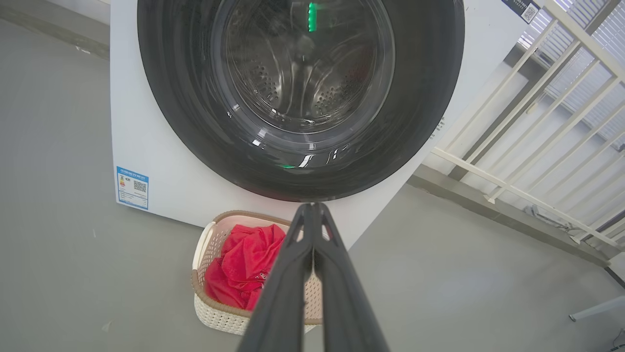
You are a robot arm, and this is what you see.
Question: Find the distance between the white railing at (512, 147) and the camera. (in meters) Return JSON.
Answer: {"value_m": 1.437}

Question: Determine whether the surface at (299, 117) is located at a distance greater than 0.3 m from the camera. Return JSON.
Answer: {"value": true}

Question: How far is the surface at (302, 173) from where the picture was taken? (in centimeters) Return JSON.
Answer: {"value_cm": 45.9}

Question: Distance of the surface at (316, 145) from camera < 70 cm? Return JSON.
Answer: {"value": true}

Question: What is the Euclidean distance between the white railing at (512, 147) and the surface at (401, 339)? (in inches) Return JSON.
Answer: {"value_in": 56.8}

